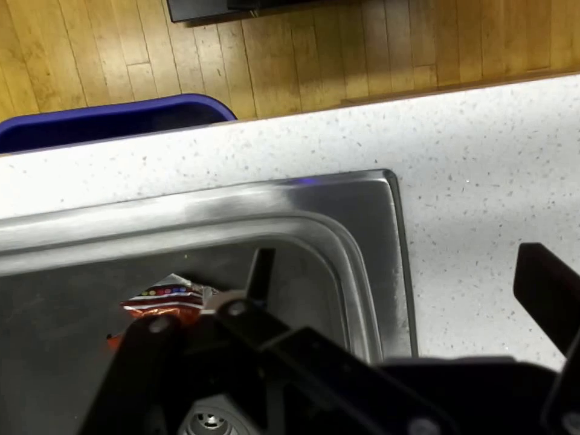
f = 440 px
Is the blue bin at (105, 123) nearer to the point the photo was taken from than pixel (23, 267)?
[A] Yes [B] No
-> B
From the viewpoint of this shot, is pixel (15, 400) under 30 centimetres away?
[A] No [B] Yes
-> A
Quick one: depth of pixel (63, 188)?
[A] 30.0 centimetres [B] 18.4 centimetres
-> A
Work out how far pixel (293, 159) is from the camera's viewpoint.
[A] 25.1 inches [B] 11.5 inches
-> B
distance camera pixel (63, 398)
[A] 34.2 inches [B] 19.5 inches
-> B
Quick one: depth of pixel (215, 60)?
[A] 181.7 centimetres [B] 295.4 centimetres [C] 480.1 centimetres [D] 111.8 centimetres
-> D
